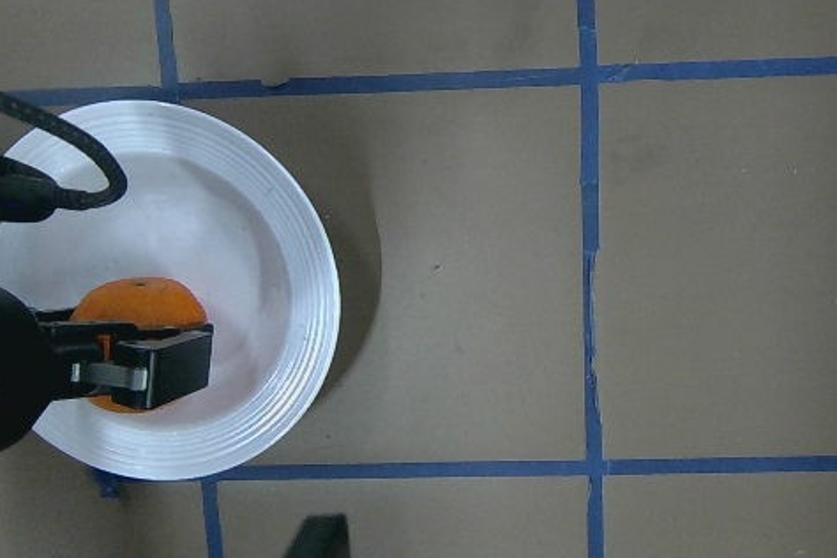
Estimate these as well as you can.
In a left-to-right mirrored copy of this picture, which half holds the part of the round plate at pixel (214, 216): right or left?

Right.

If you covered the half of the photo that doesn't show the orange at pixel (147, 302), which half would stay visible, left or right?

Left.

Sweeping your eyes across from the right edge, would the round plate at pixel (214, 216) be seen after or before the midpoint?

After.

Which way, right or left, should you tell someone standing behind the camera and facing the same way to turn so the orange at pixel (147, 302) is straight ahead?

Left.

